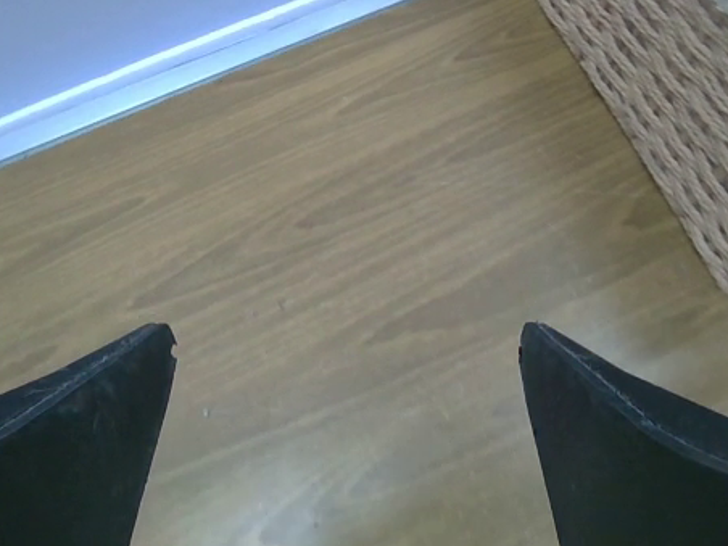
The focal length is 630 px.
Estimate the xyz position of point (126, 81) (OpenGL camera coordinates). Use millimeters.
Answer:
(-183, 148, -481)

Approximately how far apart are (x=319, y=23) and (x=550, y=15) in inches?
6.95

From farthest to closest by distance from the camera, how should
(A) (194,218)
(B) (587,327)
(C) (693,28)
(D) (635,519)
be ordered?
(A) (194,218), (B) (587,327), (C) (693,28), (D) (635,519)

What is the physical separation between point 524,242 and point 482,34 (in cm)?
17.3

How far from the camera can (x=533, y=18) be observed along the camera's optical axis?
47.8cm

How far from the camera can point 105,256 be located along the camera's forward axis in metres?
0.425

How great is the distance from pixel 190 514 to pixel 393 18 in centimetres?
37.8

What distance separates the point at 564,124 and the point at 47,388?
412 millimetres

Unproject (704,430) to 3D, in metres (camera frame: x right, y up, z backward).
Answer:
(0.045, -0.021, -0.082)

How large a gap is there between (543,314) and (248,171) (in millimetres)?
222

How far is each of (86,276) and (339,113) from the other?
0.208 meters

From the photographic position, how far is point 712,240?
38.9cm

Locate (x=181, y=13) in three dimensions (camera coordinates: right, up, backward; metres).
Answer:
(-0.137, 0.194, -0.466)

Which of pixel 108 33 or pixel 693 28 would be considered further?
pixel 108 33

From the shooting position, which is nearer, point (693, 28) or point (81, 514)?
point (81, 514)

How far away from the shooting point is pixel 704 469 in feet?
0.222

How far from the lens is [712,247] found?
391 mm

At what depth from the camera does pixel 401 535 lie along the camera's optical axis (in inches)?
14.09

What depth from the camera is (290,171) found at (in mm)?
441

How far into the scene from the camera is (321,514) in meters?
0.364

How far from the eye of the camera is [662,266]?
0.405 metres

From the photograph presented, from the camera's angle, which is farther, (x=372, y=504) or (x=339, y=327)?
(x=339, y=327)

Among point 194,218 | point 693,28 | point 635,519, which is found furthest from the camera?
point 194,218
